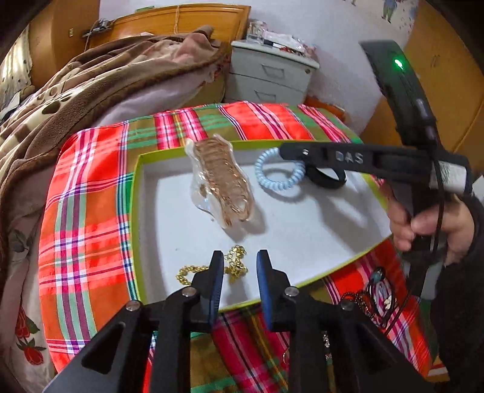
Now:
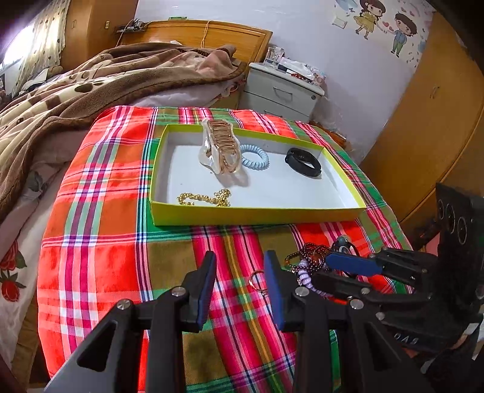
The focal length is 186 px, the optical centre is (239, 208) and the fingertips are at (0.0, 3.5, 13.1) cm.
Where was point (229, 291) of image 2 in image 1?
[263, 375]
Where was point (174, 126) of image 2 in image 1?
[149, 156]
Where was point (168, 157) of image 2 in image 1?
[151, 203]
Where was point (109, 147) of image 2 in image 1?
[75, 200]
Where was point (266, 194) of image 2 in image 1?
[292, 243]
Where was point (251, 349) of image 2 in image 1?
out of view
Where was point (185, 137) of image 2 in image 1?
[167, 165]
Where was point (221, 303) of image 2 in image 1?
[255, 387]
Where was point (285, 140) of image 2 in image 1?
[300, 144]
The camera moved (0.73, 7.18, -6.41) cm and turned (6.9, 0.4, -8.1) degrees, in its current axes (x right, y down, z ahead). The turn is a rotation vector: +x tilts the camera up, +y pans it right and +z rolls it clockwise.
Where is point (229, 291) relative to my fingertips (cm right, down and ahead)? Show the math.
Match in image 1: (263, 375)
Lens distortion: too large to triangulate
Depth ≈ 14.8 cm
Right of the camera ≈ -0.8 cm
Down from the camera ≈ 7.2 cm
From the fingertips = (right, down, depth) - fingertips = (-0.8, 7.2, 14.8) - (0.0, 3.5, 13.1) = (-0.8, 3.7, 1.7) cm
Would closing now pinch that exact spot? no
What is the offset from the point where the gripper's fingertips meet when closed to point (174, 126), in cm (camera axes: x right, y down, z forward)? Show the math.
Match in image 1: (149, 156)
Lens distortion: too large to triangulate
Depth ≈ 23.6 cm
Right of the camera ≈ -9.1 cm
Down from the camera ≈ -11.6 cm
From the fingertips = (right, down, depth) - fingertips = (-9.1, -11.6, 23.6) - (0.0, 3.5, 13.1) = (-9.1, -15.1, 10.5) cm
Would closing now pinch that exact spot? no
